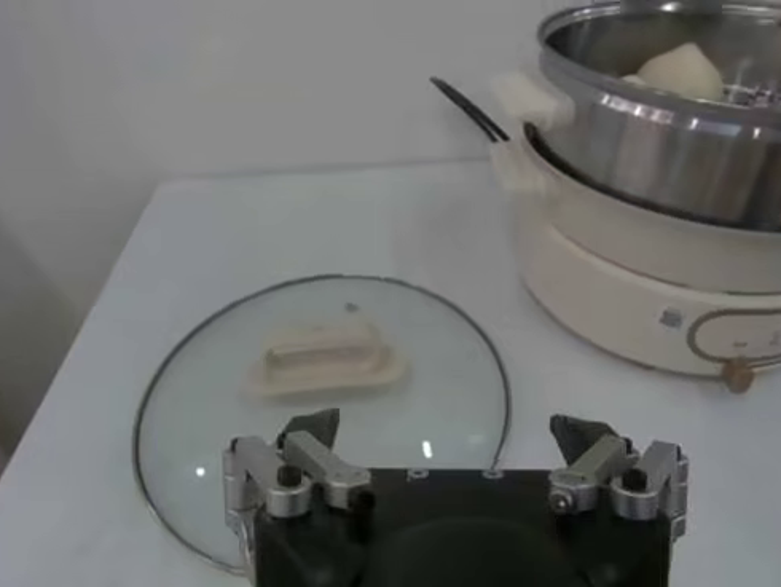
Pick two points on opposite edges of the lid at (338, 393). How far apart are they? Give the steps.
True size ≈ 27.6 cm
Edges: (137, 477), (483, 334)
Size in pixels = sqrt((483 - 137)^2 + (477 - 334)^2) = 374 px
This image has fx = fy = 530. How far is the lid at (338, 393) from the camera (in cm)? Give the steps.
Distance from the camera = focal length * true size / size in pixels = 530 * 27.6 / 374 = 39.1 cm
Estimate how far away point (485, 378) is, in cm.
41.2
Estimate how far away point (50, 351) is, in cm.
76.3
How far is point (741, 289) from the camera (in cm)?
36.1
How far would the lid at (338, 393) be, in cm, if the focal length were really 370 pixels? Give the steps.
Distance from the camera = focal length * true size / size in pixels = 370 * 27.6 / 374 = 27.3 cm
